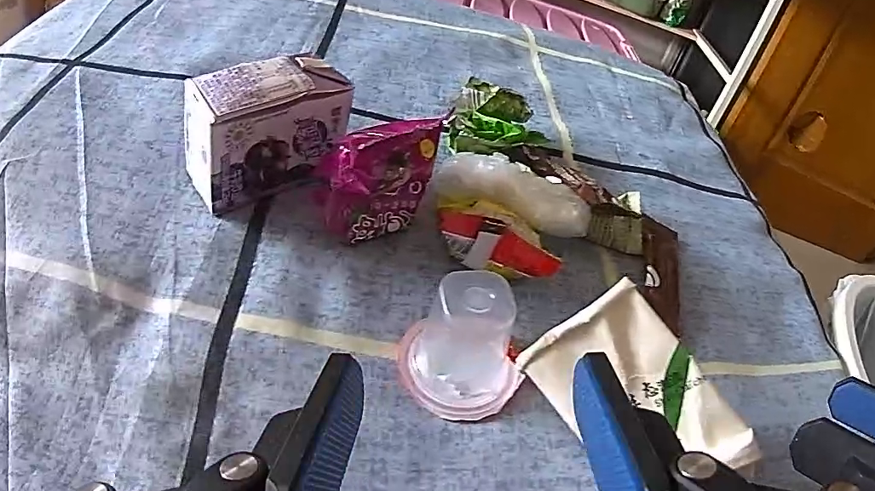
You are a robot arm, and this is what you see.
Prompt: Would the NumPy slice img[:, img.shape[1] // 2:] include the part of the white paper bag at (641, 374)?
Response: yes

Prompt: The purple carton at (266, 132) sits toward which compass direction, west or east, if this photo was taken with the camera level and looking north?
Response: west

